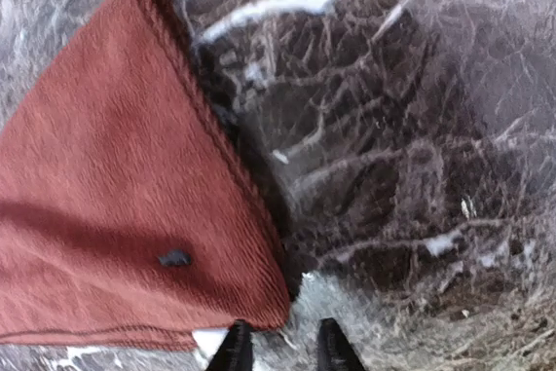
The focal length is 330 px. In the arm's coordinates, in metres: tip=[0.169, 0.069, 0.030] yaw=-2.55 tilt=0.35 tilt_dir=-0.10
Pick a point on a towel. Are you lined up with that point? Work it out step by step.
Towel: pixel (113, 173)
Where the gripper would land: (301, 293)
Error right in the image ≈ -0.076 m
Error up in the image ≈ 0.041 m
Image right, in the arm's axes = (cos(yaw), sin(yaw)) = (cos(-2.55), sin(-2.55)) = (-0.830, -0.558)
Image up, in the arm's axes = (-sin(yaw), cos(yaw)) = (0.558, -0.830)
Move = error right · image right + error up · image up = -0.076 · (-0.830, -0.558) + 0.041 · (0.558, -0.830) = (0.086, 0.008) m
New position = tip + move = (0.169, 0.069) + (0.086, 0.008) = (0.255, 0.077) m
Length of the move = √(0.086² + 0.008²) = 0.086 m
Lined up (within 0.02 m)? 0.086 ≥ 0.02, so no
